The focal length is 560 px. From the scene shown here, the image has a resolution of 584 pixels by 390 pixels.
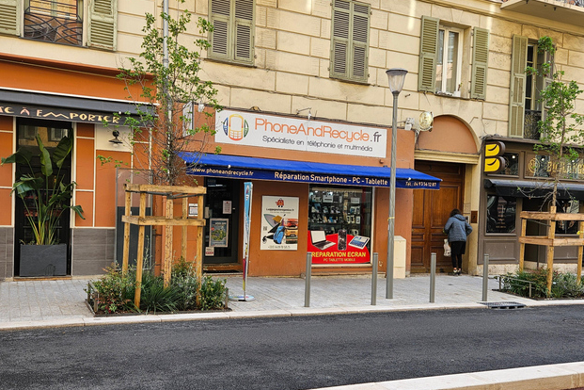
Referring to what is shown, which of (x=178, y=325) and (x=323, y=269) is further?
(x=323, y=269)

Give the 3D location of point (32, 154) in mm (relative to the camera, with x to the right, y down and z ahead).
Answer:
(-5071, -781, 10931)

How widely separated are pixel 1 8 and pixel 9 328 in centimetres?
627

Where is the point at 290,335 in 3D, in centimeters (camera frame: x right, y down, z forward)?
(-2, 184, 738)

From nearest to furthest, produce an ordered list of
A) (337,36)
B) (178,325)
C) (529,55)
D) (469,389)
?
(469,389)
(178,325)
(337,36)
(529,55)

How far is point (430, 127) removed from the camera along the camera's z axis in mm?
14320

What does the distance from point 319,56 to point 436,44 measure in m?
3.53

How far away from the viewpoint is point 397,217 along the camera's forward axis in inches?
568

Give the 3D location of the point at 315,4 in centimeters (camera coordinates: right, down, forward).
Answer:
(56, -451, 1329)

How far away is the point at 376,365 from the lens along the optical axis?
19.9 ft

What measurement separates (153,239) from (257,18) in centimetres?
543

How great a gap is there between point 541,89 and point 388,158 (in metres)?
5.83

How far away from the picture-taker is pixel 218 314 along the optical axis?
8.34 meters

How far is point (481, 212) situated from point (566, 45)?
5876mm

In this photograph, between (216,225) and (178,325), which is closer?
(178,325)

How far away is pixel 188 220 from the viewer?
847cm

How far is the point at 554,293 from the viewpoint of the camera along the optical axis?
11932 mm

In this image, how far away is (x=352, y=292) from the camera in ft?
37.4

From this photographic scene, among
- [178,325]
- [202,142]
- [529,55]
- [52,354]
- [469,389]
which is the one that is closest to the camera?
[469,389]

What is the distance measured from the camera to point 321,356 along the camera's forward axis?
6321mm

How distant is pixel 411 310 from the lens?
9.87 metres

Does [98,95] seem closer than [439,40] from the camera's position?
Yes

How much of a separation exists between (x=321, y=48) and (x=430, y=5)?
3505 millimetres
